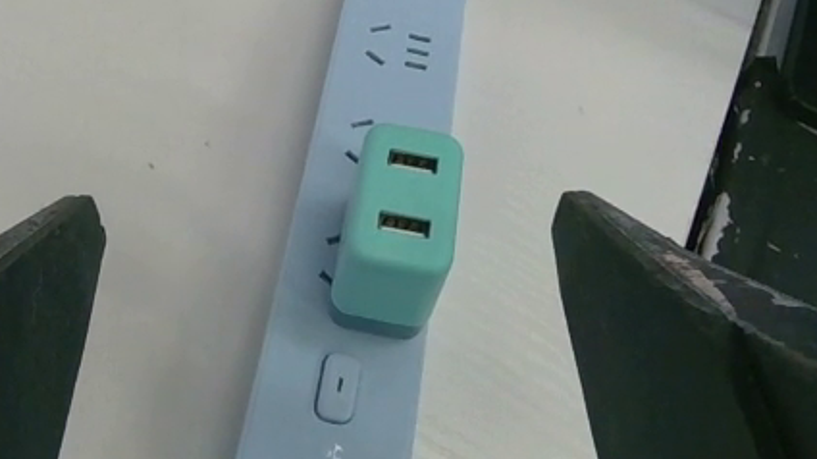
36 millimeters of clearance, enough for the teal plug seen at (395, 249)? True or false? true
